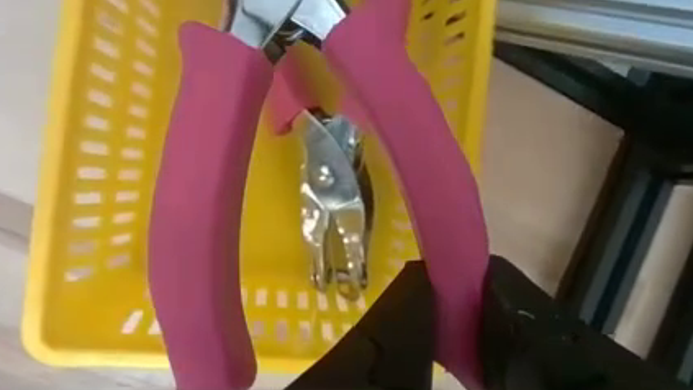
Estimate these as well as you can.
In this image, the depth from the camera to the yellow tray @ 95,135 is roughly 6in.
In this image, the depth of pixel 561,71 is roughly 8in.
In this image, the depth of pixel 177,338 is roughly 4in.
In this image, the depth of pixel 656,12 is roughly 6in.
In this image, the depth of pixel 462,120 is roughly 6in.
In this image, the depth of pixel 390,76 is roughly 4in.
